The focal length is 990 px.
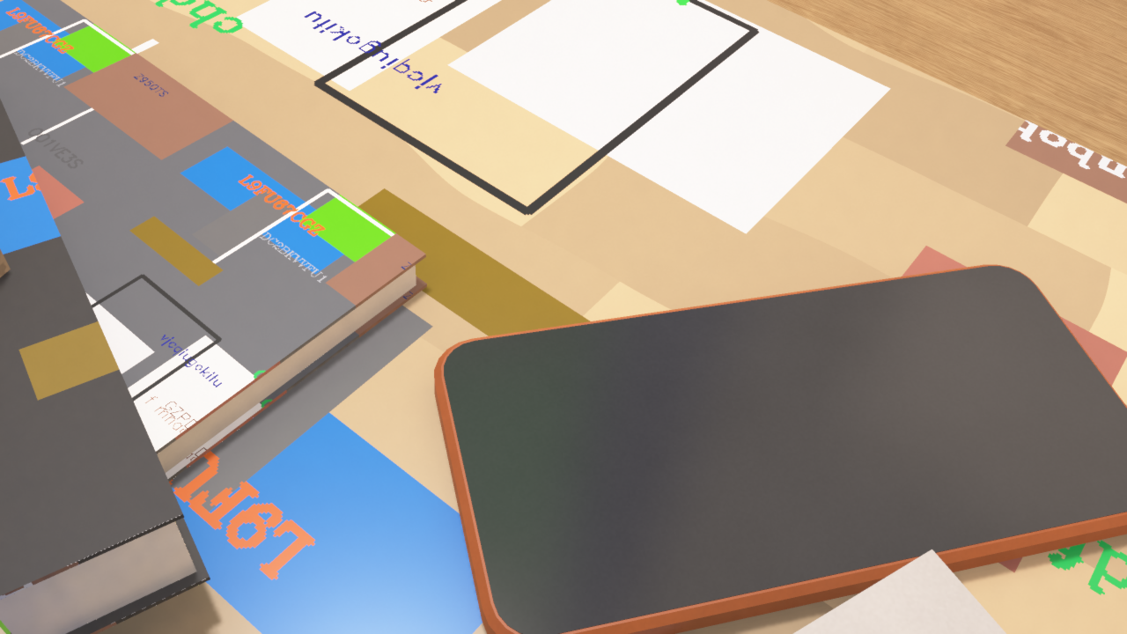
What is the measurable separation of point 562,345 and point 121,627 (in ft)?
0.328

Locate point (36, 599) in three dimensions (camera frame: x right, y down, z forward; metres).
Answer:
(-0.081, 0.043, 0.152)

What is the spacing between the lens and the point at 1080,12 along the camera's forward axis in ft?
5.045

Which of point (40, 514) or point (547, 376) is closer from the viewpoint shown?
point (40, 514)

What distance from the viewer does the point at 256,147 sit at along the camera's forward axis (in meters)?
0.244

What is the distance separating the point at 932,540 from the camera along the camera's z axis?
0.625 ft

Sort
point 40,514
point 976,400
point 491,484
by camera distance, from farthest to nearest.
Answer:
point 976,400 → point 491,484 → point 40,514

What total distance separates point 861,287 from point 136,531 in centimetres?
16.3

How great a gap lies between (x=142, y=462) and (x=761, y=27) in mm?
235

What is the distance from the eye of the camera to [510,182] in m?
0.260

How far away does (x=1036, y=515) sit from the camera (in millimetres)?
196

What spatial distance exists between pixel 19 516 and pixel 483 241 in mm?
123

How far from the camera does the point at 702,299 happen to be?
0.780 feet

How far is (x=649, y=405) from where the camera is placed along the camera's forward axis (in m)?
0.206

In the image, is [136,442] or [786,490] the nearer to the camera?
[136,442]

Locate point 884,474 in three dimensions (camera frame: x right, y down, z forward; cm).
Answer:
(6.5, 3.2, 20.0)

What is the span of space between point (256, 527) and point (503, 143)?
0.413 feet

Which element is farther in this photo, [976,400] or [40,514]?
[976,400]

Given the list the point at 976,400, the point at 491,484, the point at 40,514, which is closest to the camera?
the point at 40,514

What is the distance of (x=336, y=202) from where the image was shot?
0.234m

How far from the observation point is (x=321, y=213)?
0.758 ft

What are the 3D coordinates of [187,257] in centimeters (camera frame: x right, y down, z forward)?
(-8.3, -1.3, 21.9)
